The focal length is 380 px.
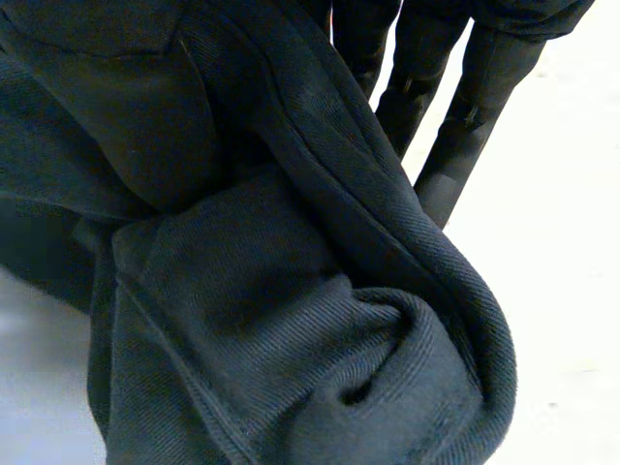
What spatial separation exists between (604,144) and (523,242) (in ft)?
0.56

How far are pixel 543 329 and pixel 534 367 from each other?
0.178 feet

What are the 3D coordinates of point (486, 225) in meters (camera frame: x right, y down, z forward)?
(0.267, -0.006, 0.564)

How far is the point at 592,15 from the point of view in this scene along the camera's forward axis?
0.54m

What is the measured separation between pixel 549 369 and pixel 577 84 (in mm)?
404

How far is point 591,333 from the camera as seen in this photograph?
50.6 centimetres

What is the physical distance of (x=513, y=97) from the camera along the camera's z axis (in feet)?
1.87

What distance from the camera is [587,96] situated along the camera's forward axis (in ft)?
1.76

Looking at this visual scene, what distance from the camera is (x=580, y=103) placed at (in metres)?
0.54

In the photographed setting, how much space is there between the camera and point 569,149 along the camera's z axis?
1.763ft

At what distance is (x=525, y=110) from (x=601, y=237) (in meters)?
0.21

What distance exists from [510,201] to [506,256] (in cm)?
8.1

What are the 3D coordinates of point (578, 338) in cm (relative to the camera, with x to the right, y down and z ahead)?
(36.8, 14.8, 51.1)

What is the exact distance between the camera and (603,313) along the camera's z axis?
1.653 feet

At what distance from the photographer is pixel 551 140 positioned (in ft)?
1.79

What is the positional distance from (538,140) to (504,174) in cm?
6.6

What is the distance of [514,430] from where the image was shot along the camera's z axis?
0.53 meters

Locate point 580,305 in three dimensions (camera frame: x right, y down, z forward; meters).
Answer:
(0.372, 0.104, 0.513)
